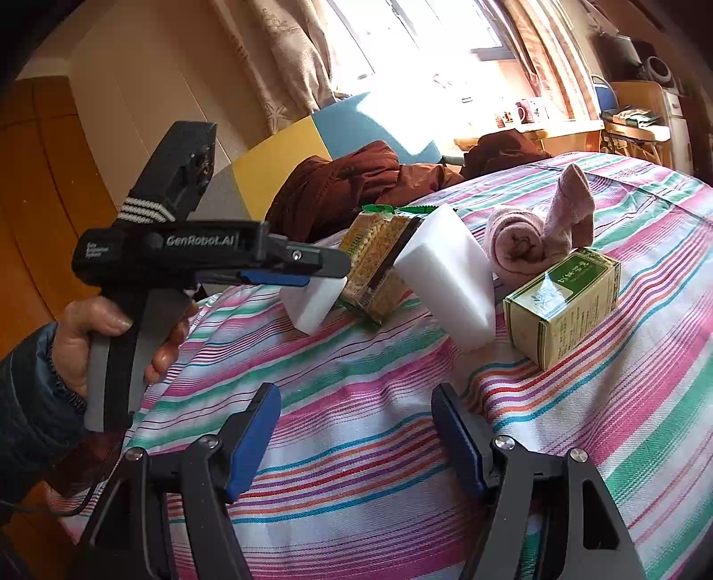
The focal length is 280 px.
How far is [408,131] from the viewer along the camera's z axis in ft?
2.77

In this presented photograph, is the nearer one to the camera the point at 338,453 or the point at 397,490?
the point at 397,490

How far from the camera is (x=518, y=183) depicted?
1.054ft

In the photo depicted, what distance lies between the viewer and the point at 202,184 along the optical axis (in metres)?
0.17

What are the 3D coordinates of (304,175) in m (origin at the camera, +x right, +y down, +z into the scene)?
(-0.099, -0.269, 0.478)

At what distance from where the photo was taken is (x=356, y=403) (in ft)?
0.48

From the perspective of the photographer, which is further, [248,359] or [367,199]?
[367,199]

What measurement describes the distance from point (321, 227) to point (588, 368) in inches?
16.88

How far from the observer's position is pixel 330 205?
1.359 ft

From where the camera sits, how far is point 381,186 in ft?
1.36

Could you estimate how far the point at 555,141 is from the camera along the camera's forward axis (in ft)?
2.23

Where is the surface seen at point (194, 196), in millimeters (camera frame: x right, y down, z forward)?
(-120, -87, 165)

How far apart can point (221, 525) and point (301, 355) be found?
0.17m

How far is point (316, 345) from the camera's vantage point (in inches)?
8.49

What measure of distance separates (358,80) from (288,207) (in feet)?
3.59

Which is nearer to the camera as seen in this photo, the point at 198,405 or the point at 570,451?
the point at 570,451

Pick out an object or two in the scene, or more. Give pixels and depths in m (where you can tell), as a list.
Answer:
- cloth [624, 424]
- big sponge [450, 276]: 0.115 m
- green box [566, 308]: 0.092 m
- small sponge [316, 303]: 0.223 m

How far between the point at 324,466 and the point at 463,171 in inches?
22.62
